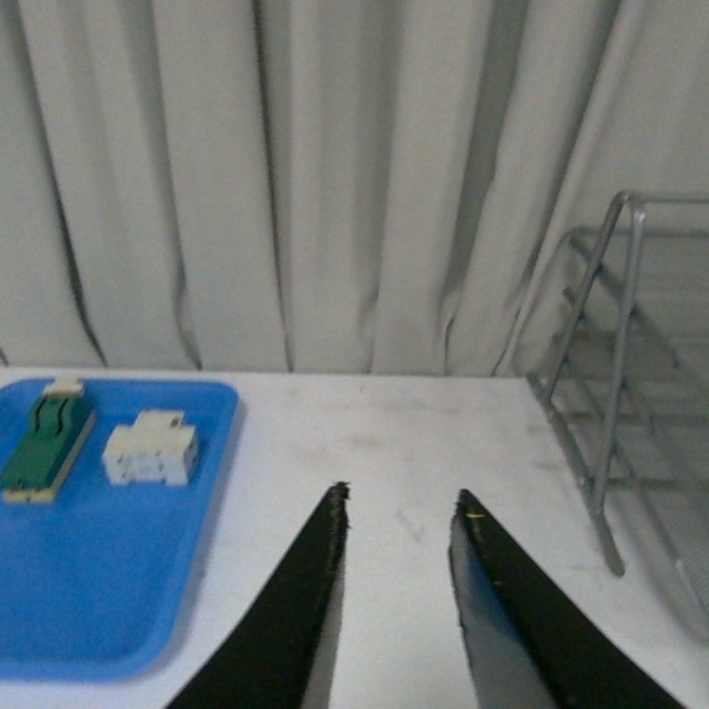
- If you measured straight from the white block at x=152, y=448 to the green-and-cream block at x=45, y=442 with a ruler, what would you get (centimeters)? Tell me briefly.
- Between the white block at x=152, y=448 and the green-and-cream block at x=45, y=442, the distance is 10.8 cm.
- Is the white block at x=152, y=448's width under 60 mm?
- Nope.
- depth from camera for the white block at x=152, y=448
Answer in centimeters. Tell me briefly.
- Seen from the camera, the white block at x=152, y=448 lies at a depth of 52.7 cm.
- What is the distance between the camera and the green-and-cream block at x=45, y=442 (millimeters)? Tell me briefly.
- The green-and-cream block at x=45, y=442 sits 545 mm from the camera.
